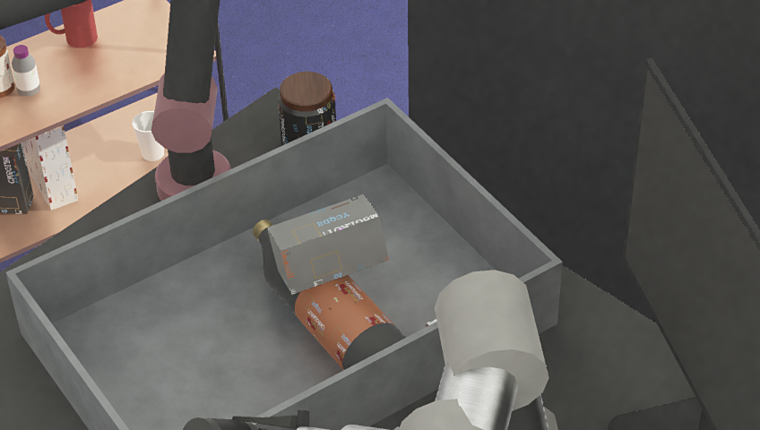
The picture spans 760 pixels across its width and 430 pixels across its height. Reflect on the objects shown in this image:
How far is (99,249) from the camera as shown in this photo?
225.8 centimetres

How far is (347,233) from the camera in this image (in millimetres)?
2178

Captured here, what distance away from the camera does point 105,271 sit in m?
2.289

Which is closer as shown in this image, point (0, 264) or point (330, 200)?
point (330, 200)

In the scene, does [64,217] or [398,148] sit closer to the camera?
[398,148]

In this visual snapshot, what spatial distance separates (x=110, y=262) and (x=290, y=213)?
0.285m

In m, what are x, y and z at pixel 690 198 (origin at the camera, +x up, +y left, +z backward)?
(0.019, -0.350, -1.912)

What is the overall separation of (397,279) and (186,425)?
1.856 ft

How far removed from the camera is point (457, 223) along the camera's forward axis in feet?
7.825

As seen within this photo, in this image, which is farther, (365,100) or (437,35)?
(365,100)

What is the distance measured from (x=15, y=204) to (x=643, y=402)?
1.898 m

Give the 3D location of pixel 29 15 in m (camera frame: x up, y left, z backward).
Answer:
(0.253, 0.445, -2.150)

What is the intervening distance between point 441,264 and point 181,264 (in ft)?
1.188

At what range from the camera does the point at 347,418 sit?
6.943ft

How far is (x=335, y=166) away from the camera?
95.96 inches

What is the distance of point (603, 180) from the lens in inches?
106.55

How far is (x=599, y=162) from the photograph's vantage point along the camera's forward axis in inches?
105.91
